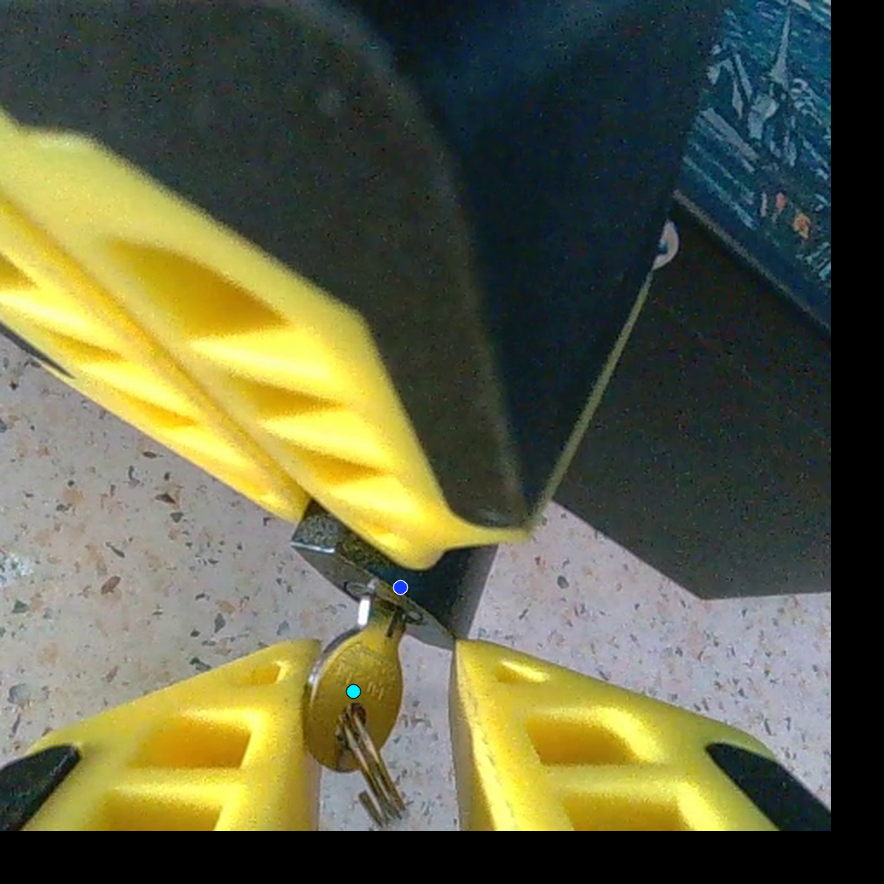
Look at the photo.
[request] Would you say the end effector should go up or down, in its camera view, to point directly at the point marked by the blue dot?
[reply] Up
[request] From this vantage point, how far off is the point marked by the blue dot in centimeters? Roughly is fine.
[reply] 8 centimetres
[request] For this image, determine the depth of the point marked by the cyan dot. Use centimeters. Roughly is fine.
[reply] 8 centimetres
